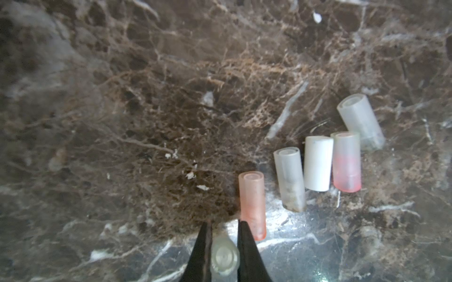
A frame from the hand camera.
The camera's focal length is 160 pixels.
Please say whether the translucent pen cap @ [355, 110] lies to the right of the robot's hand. yep
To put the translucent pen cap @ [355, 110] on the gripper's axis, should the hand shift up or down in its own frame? up
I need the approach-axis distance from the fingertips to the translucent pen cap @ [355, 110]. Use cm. 3.3 cm
